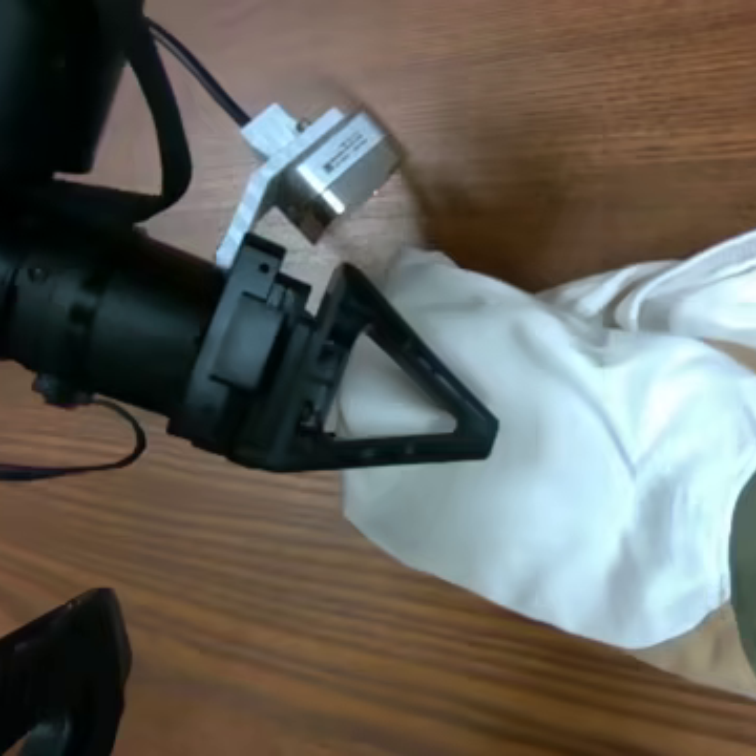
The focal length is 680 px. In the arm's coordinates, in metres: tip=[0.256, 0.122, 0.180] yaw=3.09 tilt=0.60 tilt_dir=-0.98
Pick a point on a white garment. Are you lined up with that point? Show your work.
White garment: pixel (574, 526)
Going straight down, the gripper lands at: (628, 494)
Offset right in the image ~ -0.017 m
Offset up in the image ~ -0.011 m
Image right, in the arm's axes = (cos(yaw), sin(yaw)) = (cos(3.09), sin(3.09)) = (-0.999, 0.052)
Image up, in the arm's axes = (-sin(yaw), cos(yaw)) = (-0.052, -0.999)
Move = offset right * image right + offset up * image up = -0.017 * (-0.999, 0.052) + (-0.011) * (-0.052, -0.999) = (0.018, 0.010) m
Target = tip + move = (0.256, 0.122) + (0.018, 0.010) = (0.274, 0.132) m
Distance to move = sqrt(0.018**2 + 0.010**2) = 0.021 m
Lined up (within 0.02 m)? 0.021 >= 0.02, so no
